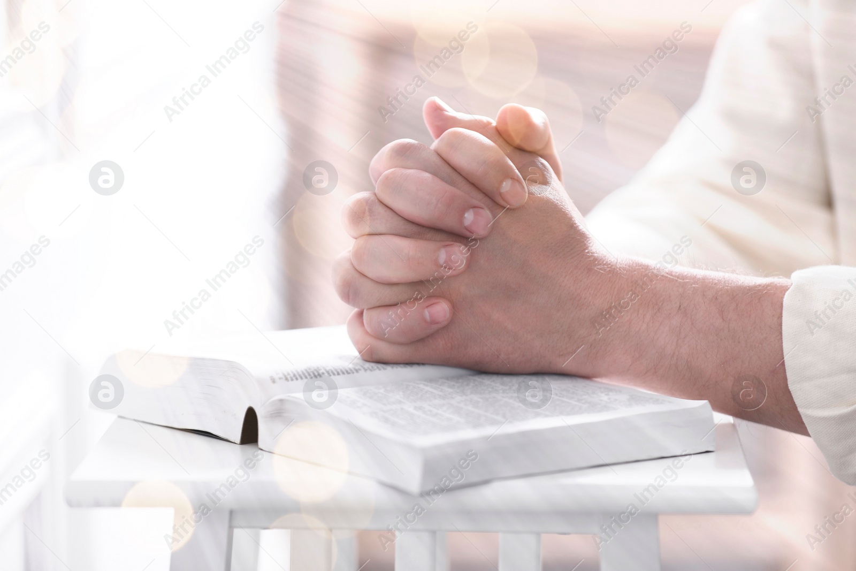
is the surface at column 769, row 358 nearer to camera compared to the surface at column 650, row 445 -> no
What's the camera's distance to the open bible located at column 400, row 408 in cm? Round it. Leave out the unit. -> 33
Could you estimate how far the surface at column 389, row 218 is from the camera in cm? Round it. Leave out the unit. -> 43
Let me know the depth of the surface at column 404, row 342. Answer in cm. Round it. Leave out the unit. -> 41
